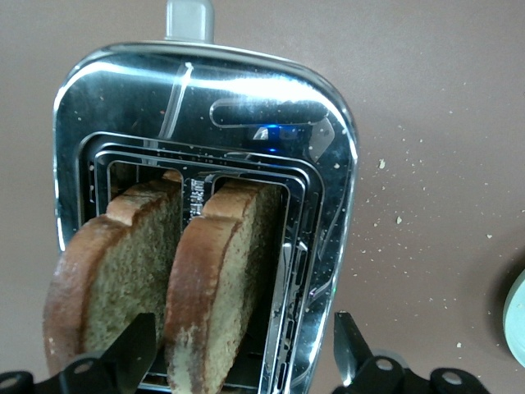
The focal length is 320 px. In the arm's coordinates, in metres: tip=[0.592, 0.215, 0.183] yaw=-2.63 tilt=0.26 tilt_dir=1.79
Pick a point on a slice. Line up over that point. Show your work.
Slice: at (111, 274)
Going straight down, the gripper lands at: (245, 320)
Gap right in the picture ≈ -0.054 m
Gap up in the picture ≈ 0.038 m
Picture right, in the arm's axes = (cos(yaw), sin(yaw)) = (cos(-2.63), sin(-2.63)) = (-0.872, -0.490)
Picture up, in the arm's axes = (-sin(yaw), cos(yaw)) = (0.490, -0.872)
Move = gap right * picture right + gap up * picture up = -0.054 * (-0.872, -0.490) + 0.038 * (0.490, -0.872) = (0.066, -0.007) m
Goal = tip + move = (0.592, 0.215) + (0.066, -0.007) = (0.658, 0.208) m
Length of the move = sqrt(0.066^2 + (-0.007)^2) = 0.066 m
Lined up already (within 0.02 m)? 0.066 >= 0.02, so no
